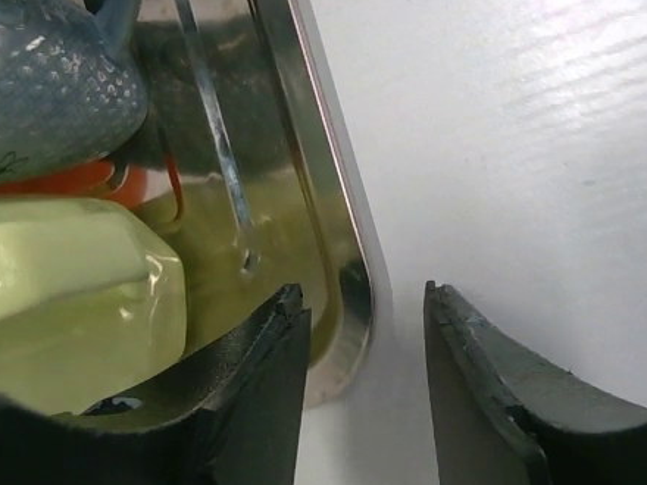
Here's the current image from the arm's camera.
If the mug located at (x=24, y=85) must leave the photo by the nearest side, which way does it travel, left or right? left
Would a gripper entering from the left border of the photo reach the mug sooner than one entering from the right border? yes
